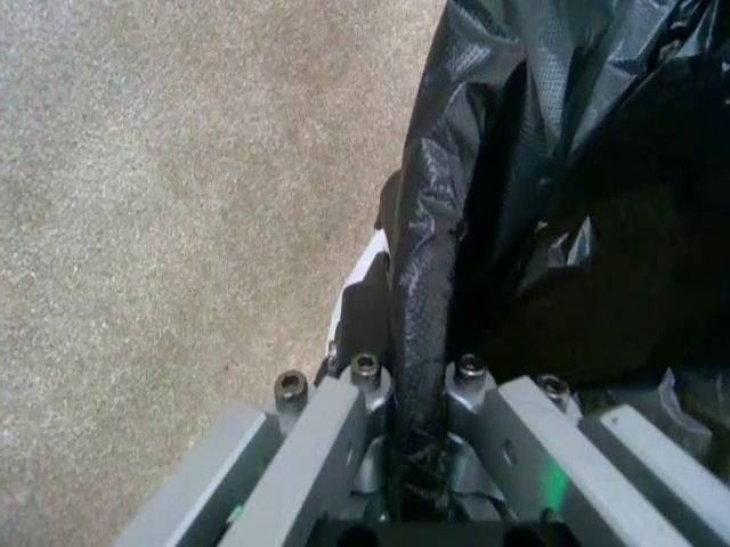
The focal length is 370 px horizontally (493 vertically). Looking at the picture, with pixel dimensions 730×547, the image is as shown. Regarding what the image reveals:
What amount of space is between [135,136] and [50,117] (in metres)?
0.05

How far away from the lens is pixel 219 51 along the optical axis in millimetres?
318

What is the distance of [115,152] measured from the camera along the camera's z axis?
0.29 metres

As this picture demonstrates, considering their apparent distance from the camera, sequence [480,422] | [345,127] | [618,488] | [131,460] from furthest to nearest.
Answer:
[345,127]
[131,460]
[480,422]
[618,488]

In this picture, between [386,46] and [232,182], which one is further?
[386,46]

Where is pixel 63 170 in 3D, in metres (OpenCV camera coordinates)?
(-0.222, -0.059, 0.268)

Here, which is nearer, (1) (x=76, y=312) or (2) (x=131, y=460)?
(1) (x=76, y=312)

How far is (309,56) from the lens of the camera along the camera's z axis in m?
0.37

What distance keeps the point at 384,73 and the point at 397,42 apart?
0.03 m

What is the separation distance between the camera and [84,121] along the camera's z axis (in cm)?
27.1

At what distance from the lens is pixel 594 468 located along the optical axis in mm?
63

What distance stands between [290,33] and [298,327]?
23.1cm

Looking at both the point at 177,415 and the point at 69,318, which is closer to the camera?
the point at 69,318

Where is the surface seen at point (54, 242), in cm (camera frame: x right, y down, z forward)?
(-23.3, -1.9, 27.3)

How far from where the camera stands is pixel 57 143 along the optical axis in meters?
0.26

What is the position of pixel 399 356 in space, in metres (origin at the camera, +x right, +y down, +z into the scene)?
(0.009, 0.015, 0.092)

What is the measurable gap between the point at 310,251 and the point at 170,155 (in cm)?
15.8

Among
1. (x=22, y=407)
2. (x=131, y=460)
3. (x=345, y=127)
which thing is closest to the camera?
(x=22, y=407)

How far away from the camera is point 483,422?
85 mm

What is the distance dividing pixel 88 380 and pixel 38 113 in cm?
15.8

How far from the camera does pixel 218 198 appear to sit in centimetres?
34.2

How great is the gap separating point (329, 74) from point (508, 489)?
1.216 feet

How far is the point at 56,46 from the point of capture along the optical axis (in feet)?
0.83
